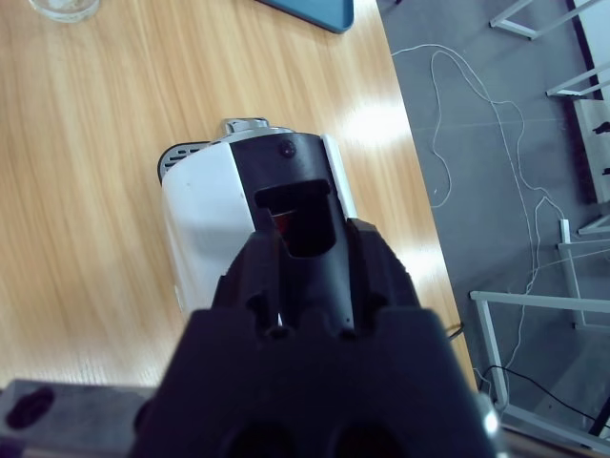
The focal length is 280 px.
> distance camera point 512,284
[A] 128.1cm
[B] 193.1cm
[B] 193.1cm
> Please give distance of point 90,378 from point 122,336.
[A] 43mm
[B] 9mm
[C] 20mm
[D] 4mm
[A] 43mm
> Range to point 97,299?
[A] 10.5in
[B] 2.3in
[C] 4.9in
[A] 10.5in
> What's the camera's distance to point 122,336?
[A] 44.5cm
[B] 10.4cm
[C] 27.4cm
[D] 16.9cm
[C] 27.4cm
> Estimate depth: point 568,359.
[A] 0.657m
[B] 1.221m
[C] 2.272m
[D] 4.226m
[C] 2.272m
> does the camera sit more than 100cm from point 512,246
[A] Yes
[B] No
[A] Yes
